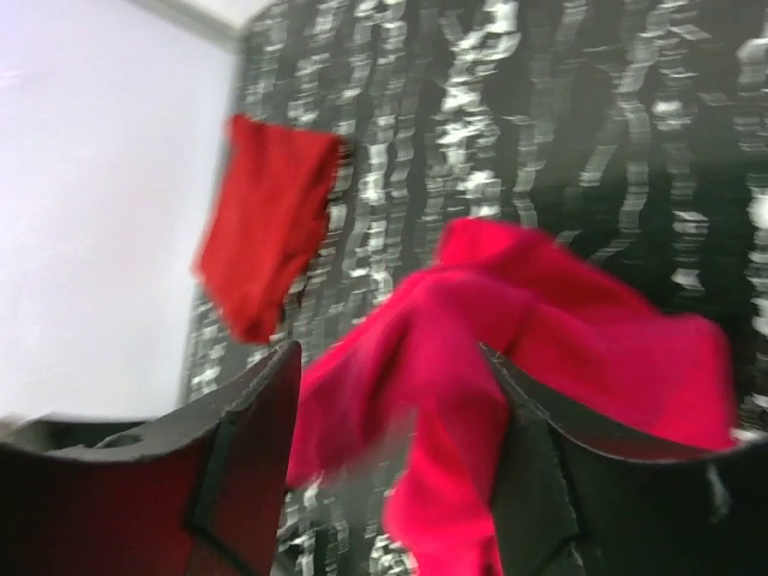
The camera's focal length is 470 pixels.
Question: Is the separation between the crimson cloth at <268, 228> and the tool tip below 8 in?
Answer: No

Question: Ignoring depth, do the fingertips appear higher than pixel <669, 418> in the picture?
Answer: Yes

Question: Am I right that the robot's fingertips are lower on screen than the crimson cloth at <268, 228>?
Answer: Yes

